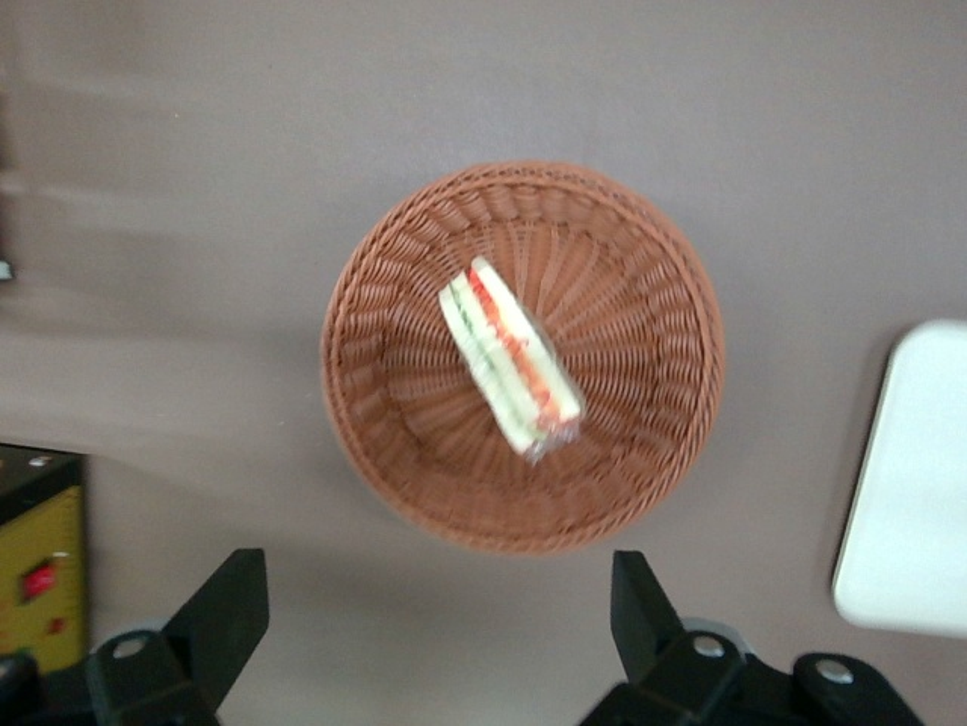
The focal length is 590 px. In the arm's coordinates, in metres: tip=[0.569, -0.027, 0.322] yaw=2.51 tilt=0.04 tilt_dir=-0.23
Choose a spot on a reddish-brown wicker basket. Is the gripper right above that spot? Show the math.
Reddish-brown wicker basket: pixel (609, 276)
Going straight down, the gripper lands at: (479, 388)
Gap right in the picture ≈ 0.097 m
Gap up in the picture ≈ 0.071 m
Picture right, in the arm's axes = (cos(yaw), sin(yaw)) = (cos(2.51), sin(2.51)) = (-0.807, 0.590)
Picture up, in the arm's axes = (-sin(yaw), cos(yaw)) = (-0.590, -0.807)
Move = gap right × picture right + gap up × picture up = 0.097 × (-0.807, 0.590) + 0.071 × (-0.590, -0.807) = (-0.120, 0.000) m
New position = tip + move = (0.569, -0.027) + (-0.120, 0.000) = (0.449, -0.027) m
Distance to move = √((-0.120)² + 0.000²) = 0.120 m
Lined up (within 0.02 m)? 0.120 ≥ 0.02, so no
